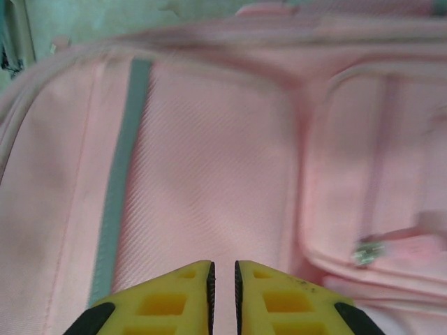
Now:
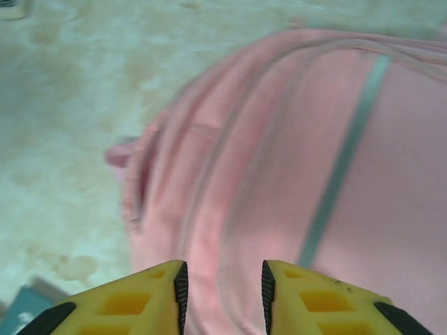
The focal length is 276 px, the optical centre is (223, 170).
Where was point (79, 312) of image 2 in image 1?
on the gripper
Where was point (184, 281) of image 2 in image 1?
on the gripper
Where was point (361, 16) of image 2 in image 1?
out of view
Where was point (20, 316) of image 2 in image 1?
out of view
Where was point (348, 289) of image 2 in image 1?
on the gripper
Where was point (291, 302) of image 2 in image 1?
on the gripper
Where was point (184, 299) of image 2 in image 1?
on the gripper
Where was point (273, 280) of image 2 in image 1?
on the gripper
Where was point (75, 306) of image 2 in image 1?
on the gripper
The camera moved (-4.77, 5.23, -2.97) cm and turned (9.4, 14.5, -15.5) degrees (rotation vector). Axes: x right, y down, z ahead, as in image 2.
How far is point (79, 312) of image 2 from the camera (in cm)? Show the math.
Same point in image 1: it moves with the camera, so can't triangulate
Depth ≈ 6.0 cm
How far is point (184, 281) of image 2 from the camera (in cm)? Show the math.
Same point in image 1: it moves with the camera, so can't triangulate
Depth ≈ 9.5 cm
